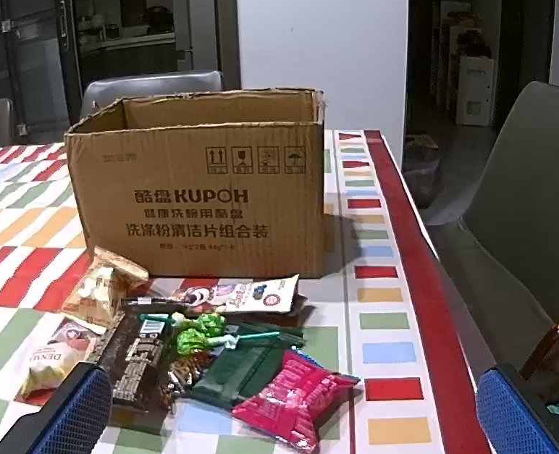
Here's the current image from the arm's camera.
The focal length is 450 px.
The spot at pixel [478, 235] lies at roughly 89.6 centimetres from the camera.
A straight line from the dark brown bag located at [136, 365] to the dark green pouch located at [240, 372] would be 7.3 centimetres long.
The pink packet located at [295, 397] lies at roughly 25.8 centimetres from the camera.
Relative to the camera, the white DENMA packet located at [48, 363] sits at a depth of 28.2 centimetres.
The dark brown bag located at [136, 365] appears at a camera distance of 28.0 centimetres.
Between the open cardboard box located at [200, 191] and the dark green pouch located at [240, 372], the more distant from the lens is the open cardboard box.
